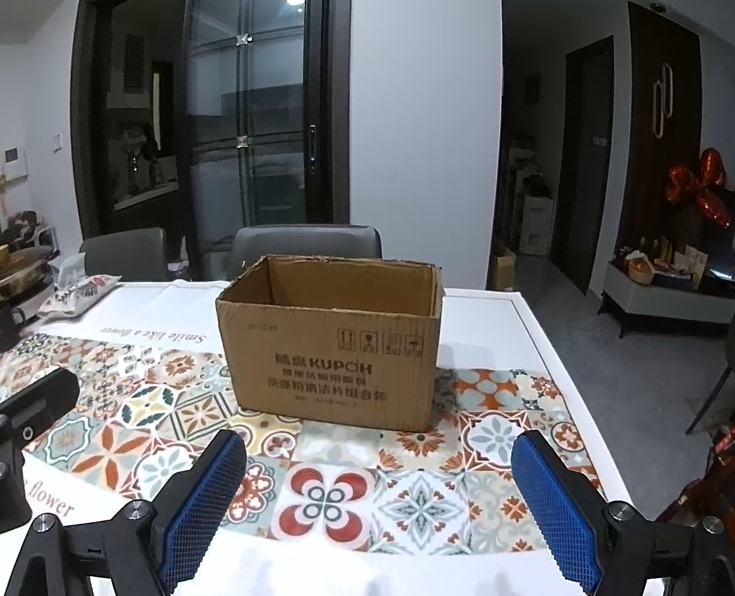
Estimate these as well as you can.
**How far into the scene is pixel (687,259), counting from the camera in cm? A rough figure will do. Write numbers in words.**
one hundred eighty-three centimetres

**How far away from the viewer does pixel (169,515) sit in cm? A rough figure will do. Write numbers in words.**
seven centimetres

**Identify the one closer to the camera: pixel (143,419) or pixel (679,204).**
pixel (143,419)

**farther from camera: pixel (326,74) or pixel (593,296)?**
pixel (593,296)

